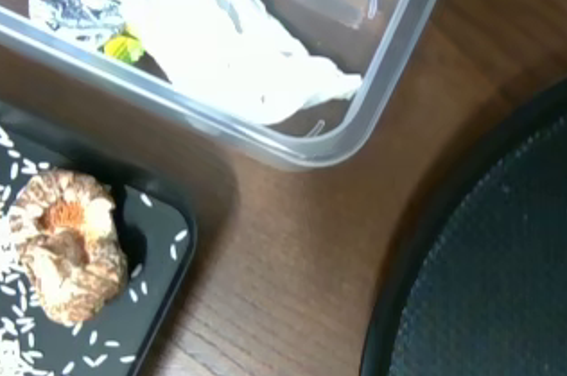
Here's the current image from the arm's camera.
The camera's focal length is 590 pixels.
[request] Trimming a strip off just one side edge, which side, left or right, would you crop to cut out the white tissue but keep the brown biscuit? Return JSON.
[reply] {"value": "right"}
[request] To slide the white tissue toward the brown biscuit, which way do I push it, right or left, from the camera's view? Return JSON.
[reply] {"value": "left"}
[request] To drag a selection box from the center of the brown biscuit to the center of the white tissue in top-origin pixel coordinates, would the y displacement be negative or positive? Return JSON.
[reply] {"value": "negative"}
